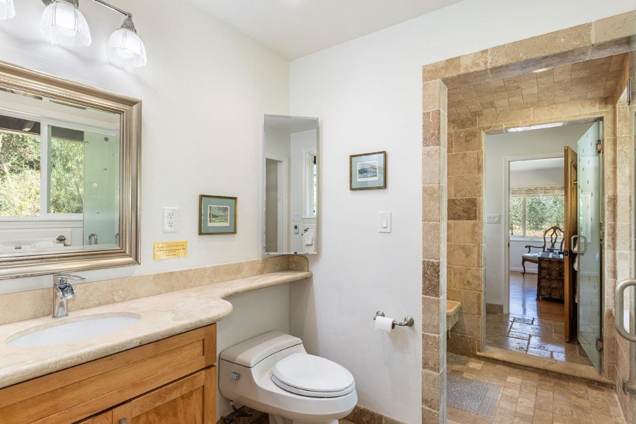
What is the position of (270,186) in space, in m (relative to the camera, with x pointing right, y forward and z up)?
(-0.33, 2.29, 0.18)

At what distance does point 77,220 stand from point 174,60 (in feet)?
3.16

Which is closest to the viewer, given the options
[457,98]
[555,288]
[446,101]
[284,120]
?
[446,101]

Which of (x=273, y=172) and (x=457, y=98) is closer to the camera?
(x=273, y=172)

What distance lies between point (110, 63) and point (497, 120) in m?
3.00

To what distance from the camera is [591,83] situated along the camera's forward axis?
238 cm

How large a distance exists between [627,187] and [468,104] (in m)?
1.29

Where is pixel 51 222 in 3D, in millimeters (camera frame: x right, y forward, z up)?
(-1104, 1379, -45)

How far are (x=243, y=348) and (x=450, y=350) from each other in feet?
7.17

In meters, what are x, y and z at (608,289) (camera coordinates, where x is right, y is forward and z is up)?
(2.17, 2.40, -0.58)

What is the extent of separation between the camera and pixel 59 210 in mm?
1401

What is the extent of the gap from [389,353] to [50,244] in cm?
183

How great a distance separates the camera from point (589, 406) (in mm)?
2252

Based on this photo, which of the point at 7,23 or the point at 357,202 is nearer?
the point at 7,23

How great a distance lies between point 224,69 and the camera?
6.74 ft

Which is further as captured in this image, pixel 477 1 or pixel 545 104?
pixel 545 104

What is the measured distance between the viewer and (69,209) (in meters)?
1.43

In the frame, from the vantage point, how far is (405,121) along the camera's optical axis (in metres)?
1.98

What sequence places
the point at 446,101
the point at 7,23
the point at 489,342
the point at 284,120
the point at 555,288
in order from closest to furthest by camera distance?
the point at 7,23, the point at 446,101, the point at 284,120, the point at 489,342, the point at 555,288

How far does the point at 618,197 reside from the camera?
2330mm

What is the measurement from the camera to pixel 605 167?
96.8 inches

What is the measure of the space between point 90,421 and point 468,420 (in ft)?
6.77

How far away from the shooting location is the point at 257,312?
224cm
